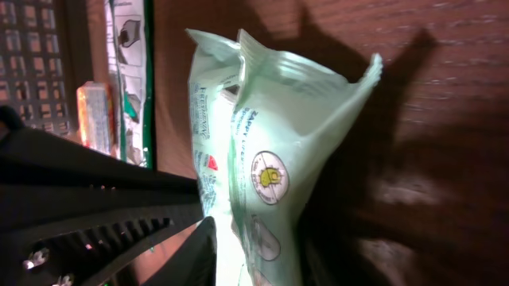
How do I reposition the tool tip sideways and up or down so it's aimed at the pale teal wipes packet near <299, 106>, in millimeters? Number only. Positive means right and down.
+13, -50

Estimate the distance between the camera and the pale teal wipes packet near <299, 106>. Answer in millimeters. Number only.
71

Which way should you move, and how far in each direction, so you point directly at the package near <128, 13>, in millimeters? Number only. Use signs: + is right and down.
-98, -80

